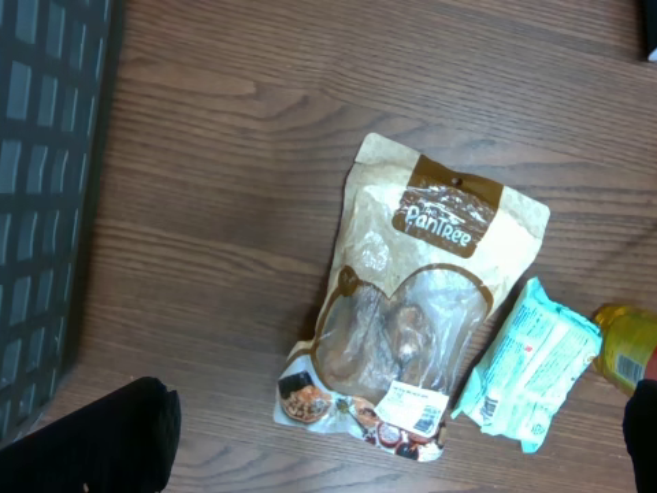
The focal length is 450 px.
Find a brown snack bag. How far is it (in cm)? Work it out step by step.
Location: (441, 230)
Endpoints: (354, 435), (459, 173)
Size in pixels = √((459 - 354)² + (435 - 173)²) = 282 px
Physical size ≈ 21.5 cm
Depth = focal length · physical size / size in pixels = 450 · 21.5 / 282 = 34.3 cm
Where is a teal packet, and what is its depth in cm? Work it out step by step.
Location: (541, 354)
Endpoints: (491, 433), (568, 309)
Size in pixels = √((568 - 491)² + (433 - 309)²) = 146 px
Physical size ≈ 11.6 cm
Depth = focal length · physical size / size in pixels = 450 · 11.6 / 146 = 35.8 cm
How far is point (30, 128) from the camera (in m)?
0.223
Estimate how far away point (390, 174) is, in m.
0.329
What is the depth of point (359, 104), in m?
0.339
